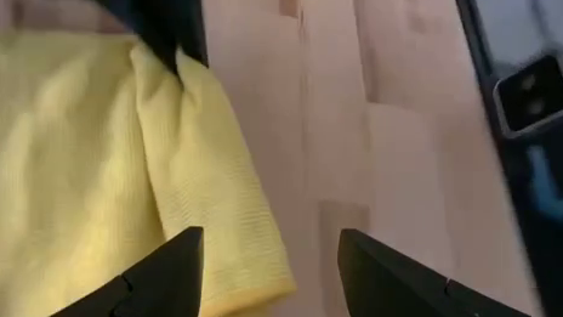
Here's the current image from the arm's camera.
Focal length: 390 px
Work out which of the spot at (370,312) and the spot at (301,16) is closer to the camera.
spot at (370,312)
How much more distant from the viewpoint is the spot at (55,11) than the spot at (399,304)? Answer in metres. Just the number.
0.124
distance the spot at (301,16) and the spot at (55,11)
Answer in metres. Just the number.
0.148
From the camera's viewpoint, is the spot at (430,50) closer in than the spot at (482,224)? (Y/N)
N
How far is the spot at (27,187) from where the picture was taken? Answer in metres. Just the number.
0.161
